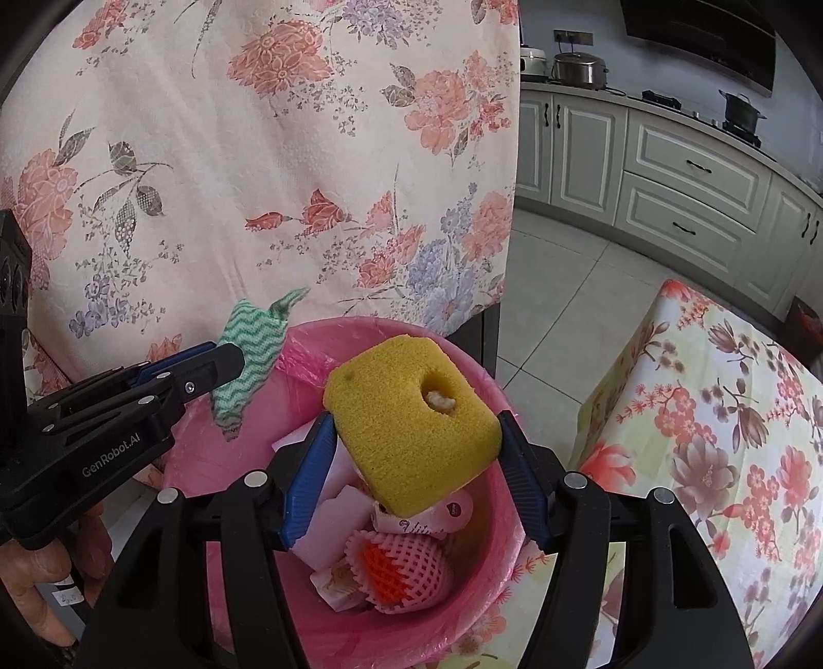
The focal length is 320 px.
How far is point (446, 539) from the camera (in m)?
0.24
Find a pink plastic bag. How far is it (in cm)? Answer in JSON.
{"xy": [201, 465], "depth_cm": 18.9}
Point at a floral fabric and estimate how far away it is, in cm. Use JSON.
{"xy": [193, 159], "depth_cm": 17.0}
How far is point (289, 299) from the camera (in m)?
0.15
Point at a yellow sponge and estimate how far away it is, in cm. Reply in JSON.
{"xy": [415, 454], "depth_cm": 10.4}
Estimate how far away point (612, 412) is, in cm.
23.2
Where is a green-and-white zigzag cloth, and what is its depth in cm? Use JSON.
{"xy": [258, 331], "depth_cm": 15.0}
